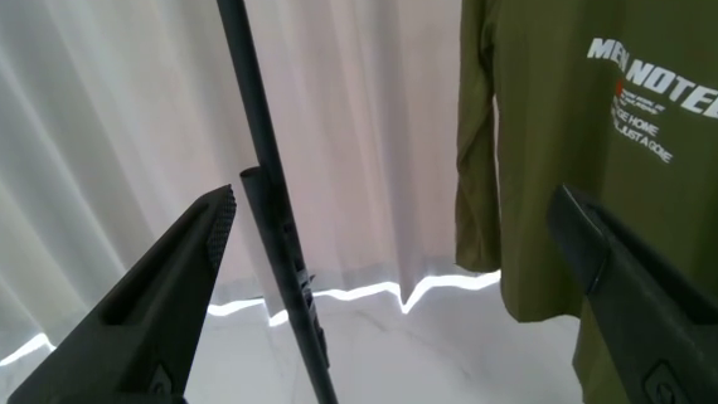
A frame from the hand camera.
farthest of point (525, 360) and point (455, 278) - point (455, 278)
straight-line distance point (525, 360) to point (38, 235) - 1.31 m
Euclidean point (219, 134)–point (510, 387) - 0.92 m
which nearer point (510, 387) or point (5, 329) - point (510, 387)
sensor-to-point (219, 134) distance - 1.02 m
